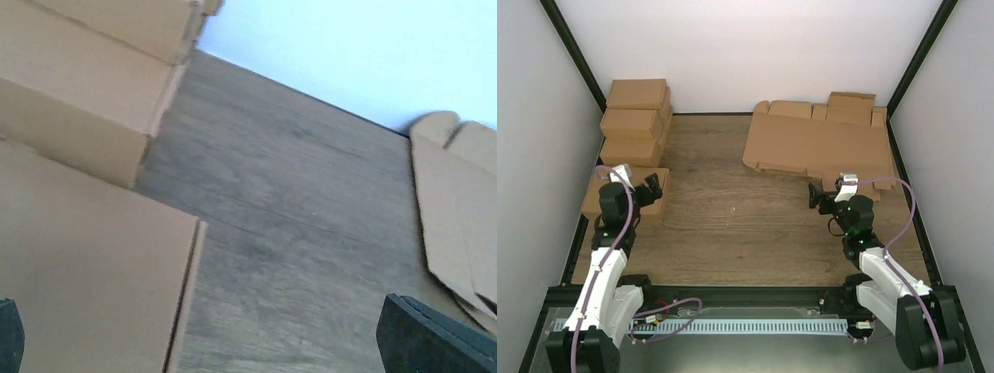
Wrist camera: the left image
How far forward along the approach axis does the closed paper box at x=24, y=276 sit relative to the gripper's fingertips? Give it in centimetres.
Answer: 9.5
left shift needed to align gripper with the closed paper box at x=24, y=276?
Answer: yes
